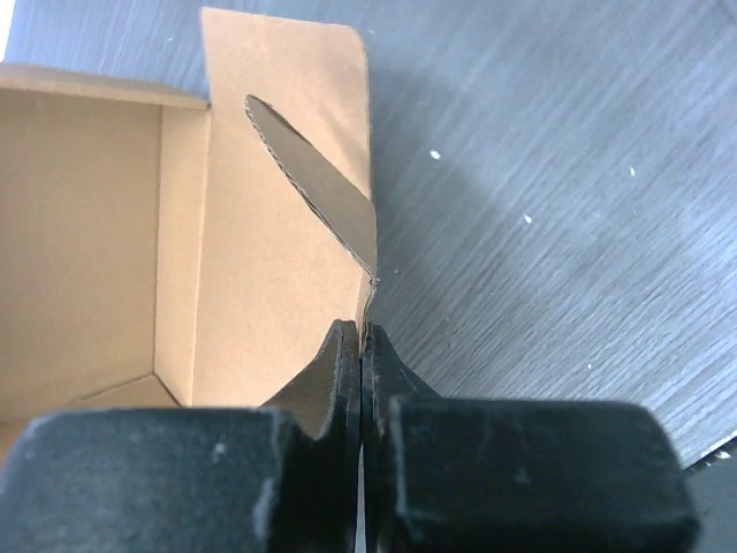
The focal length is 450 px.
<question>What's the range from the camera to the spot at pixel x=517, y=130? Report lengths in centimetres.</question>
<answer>roughly 21.9 cm</answer>
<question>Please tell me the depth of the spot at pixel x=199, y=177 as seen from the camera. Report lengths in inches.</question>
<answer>roughly 13.0 in</answer>
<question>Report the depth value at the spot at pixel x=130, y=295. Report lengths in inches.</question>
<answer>roughly 14.4 in</answer>
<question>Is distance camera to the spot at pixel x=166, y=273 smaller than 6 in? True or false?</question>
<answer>false</answer>
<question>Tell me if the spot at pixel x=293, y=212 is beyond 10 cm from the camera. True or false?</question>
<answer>true</answer>
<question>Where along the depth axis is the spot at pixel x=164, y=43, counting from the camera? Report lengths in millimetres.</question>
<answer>roughly 356 mm</answer>
